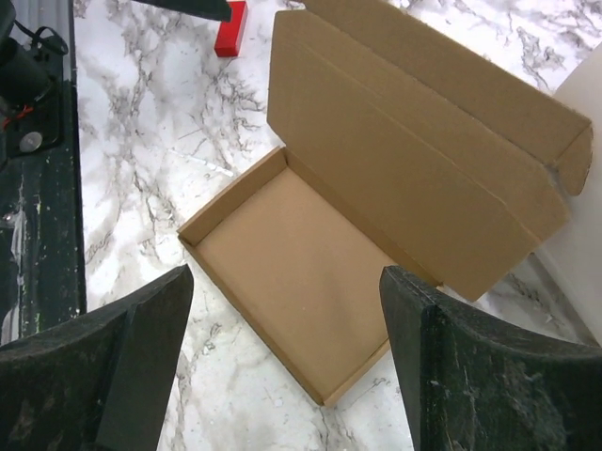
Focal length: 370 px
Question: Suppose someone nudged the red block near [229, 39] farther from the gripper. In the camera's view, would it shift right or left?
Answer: Left

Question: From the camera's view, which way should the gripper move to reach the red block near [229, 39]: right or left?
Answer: Left

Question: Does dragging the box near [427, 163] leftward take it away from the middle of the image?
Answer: No

